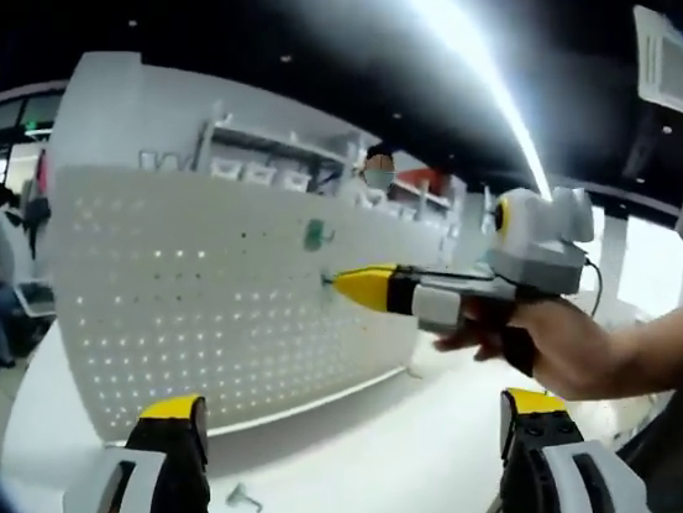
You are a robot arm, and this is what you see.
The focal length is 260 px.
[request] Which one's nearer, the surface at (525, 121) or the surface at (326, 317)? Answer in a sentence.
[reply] When the surface at (525, 121) and the surface at (326, 317) are compared by distance to the camera, the closer is the surface at (326, 317).
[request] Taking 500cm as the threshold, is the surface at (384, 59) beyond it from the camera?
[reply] no
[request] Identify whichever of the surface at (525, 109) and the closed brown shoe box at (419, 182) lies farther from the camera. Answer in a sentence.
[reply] I can't answer that: there isn't a closed brown shoe box in the photo.
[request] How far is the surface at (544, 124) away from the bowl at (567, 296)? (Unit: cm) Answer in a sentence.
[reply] There isn't a bowl in this view.
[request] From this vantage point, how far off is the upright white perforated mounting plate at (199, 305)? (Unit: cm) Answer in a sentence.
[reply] Along the camera's viewing axis, the upright white perforated mounting plate at (199, 305) is 27.7cm out.
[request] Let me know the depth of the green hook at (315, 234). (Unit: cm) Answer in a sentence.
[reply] In camera coordinates, the green hook at (315, 234) has a depth of 37.0cm.
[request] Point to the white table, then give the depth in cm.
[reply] (360, 466), 29.8cm
